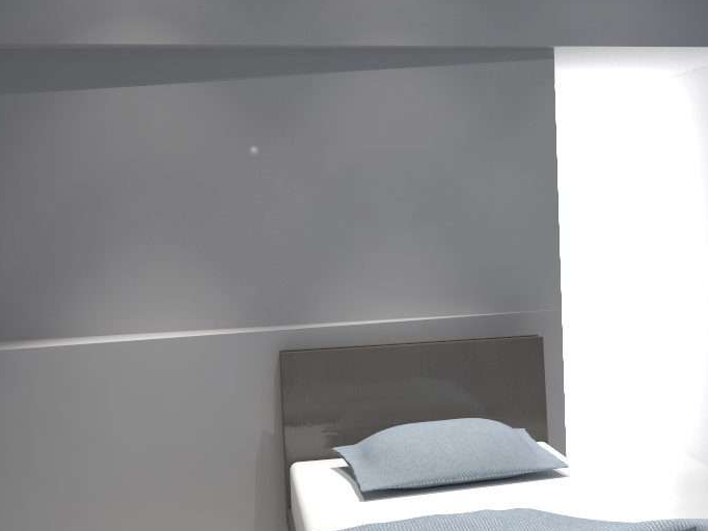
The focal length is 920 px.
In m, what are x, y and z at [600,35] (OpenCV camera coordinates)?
(1.03, -0.96, 3.78)

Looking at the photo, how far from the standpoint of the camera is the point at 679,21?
3.84 metres

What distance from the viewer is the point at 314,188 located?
12.1ft

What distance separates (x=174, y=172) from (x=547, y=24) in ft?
5.34

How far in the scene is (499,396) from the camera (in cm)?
359

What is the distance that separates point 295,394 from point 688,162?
96.7 inches

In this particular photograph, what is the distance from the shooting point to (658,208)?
497cm

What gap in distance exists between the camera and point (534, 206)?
12.5 feet

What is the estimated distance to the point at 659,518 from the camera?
3874 mm

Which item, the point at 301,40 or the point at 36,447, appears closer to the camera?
the point at 36,447

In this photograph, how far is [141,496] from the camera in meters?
3.46

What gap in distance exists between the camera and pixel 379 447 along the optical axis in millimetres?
3117

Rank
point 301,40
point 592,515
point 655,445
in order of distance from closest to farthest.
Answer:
point 592,515
point 301,40
point 655,445

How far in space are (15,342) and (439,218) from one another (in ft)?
5.56

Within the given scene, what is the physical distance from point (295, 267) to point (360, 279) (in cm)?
27

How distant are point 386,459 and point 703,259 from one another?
7.56ft

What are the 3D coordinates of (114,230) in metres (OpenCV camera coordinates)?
(-0.92, -0.13, 3.59)

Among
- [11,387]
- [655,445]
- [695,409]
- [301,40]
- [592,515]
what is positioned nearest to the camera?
[592,515]

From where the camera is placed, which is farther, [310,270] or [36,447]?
[310,270]

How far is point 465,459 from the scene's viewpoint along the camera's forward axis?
304 centimetres

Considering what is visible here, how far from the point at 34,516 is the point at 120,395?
1.67 ft

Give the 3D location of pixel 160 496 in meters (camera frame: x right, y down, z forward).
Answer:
(-0.71, 0.85, 3.47)

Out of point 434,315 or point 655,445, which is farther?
point 655,445
